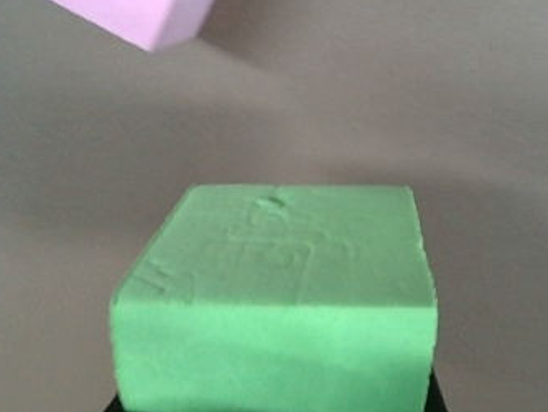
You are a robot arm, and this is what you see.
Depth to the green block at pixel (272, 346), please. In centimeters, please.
11.7 centimeters
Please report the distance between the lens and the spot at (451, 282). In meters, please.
0.270 meters
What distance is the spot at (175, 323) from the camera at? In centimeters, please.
11.8 centimeters
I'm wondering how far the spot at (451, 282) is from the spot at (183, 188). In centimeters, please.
12.0 centimeters
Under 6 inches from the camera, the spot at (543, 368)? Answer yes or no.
no
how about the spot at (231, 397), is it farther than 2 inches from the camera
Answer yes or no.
yes
